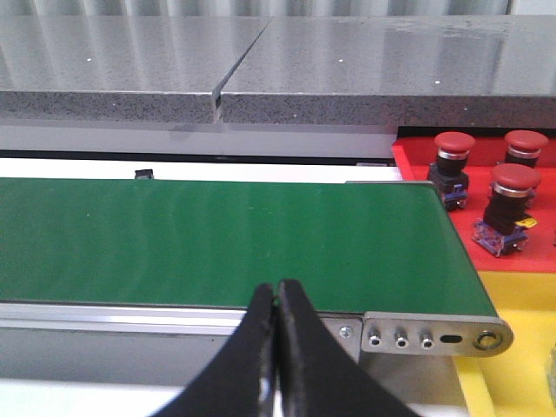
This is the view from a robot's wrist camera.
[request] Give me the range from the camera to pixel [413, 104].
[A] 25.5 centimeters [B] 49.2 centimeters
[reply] [B]
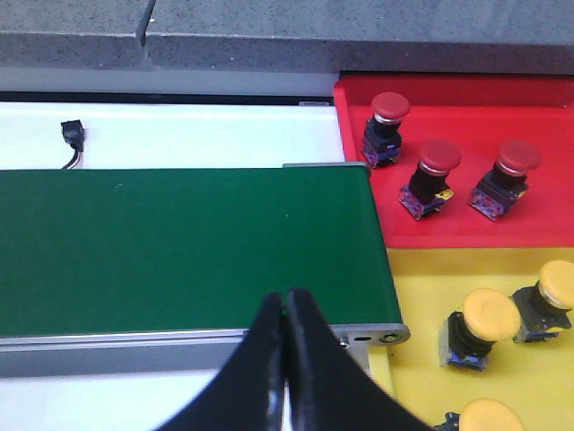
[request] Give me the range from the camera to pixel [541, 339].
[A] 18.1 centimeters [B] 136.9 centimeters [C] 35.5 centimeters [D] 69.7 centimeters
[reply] [C]
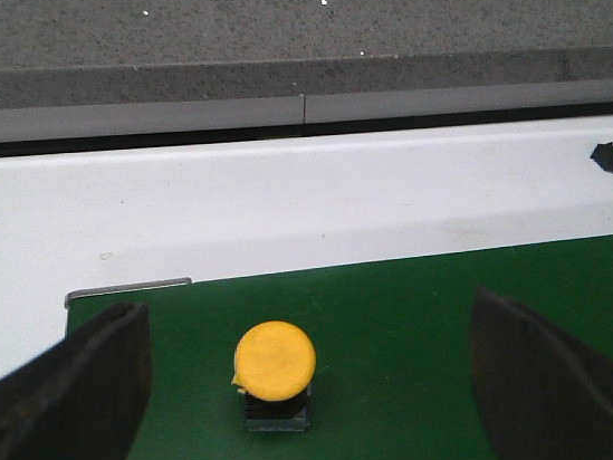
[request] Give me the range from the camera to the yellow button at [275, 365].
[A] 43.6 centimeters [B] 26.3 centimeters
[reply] [B]
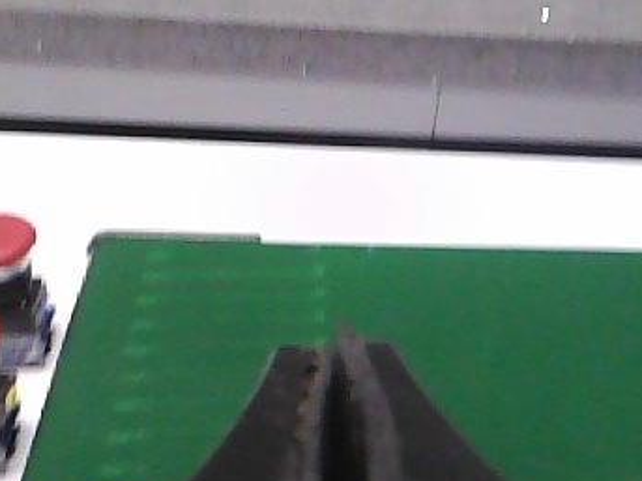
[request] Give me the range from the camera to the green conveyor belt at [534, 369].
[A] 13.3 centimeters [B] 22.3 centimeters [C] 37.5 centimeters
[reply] [C]
